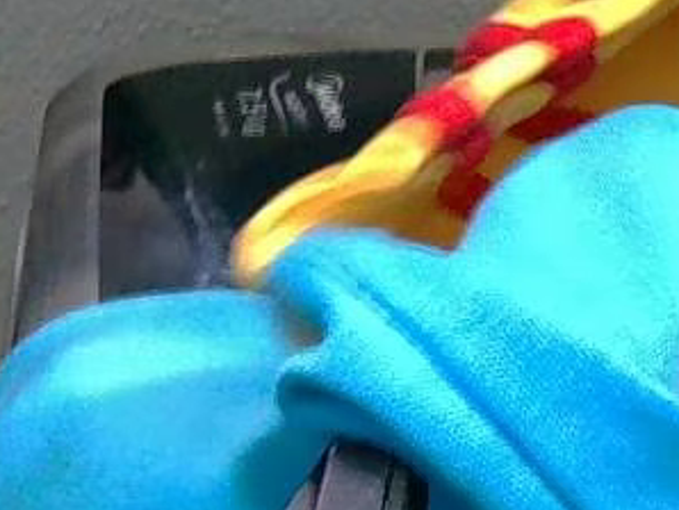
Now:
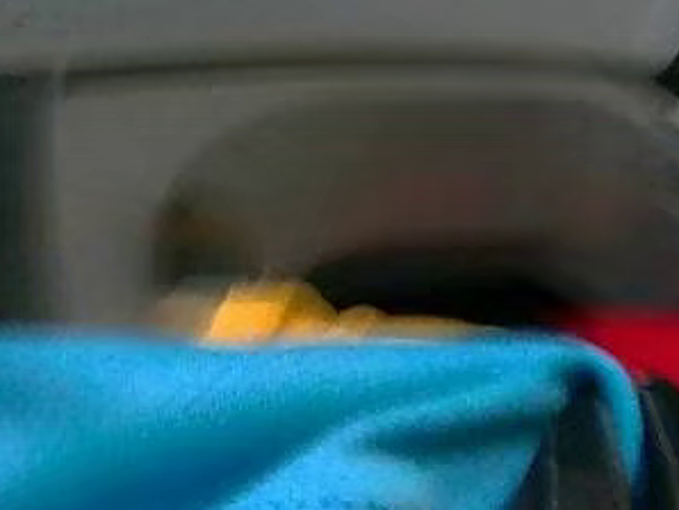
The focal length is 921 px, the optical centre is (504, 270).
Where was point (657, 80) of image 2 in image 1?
out of view
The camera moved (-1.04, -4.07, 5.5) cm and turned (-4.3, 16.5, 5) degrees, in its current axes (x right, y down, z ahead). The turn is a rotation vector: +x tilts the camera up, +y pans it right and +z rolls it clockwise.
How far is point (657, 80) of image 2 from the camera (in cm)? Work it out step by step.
Same point in image 1: out of view, so can't triangulate
Estimated depth ≈ 40.0 cm
